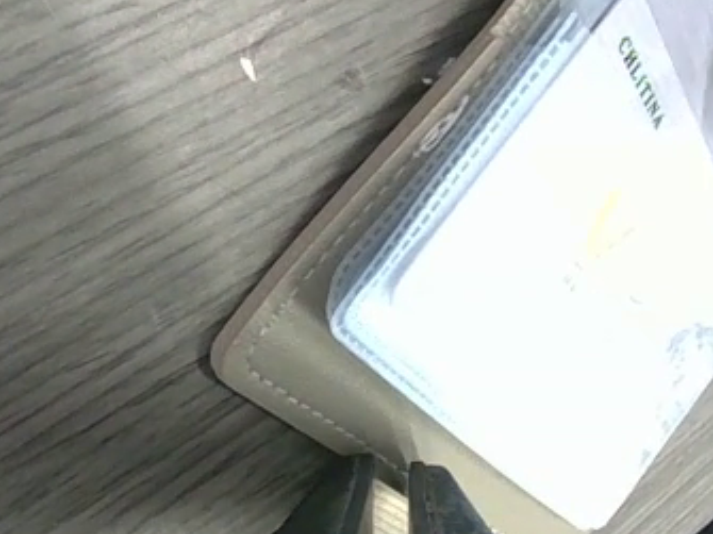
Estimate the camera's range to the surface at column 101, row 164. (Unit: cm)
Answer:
10 cm
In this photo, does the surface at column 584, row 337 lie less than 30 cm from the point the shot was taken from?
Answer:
yes
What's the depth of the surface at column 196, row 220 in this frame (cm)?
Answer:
11 cm
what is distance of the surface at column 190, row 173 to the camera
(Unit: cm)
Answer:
11 cm
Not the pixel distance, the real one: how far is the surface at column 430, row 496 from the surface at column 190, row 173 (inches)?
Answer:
2 in
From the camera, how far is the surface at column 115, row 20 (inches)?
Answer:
4 in
